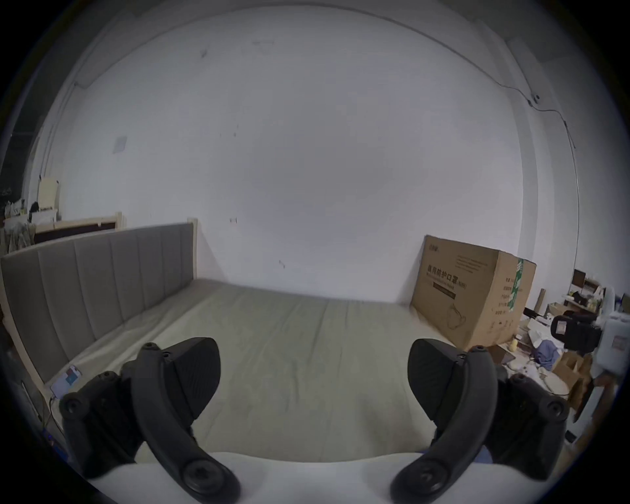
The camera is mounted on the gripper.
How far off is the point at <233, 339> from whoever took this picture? 59.4 centimetres
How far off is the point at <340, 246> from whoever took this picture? 111.5 centimetres
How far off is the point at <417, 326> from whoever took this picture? 85.4 centimetres
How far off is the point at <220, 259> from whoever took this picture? 109.2 centimetres
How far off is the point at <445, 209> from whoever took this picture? 109.2 centimetres
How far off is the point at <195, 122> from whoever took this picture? 90.3 centimetres
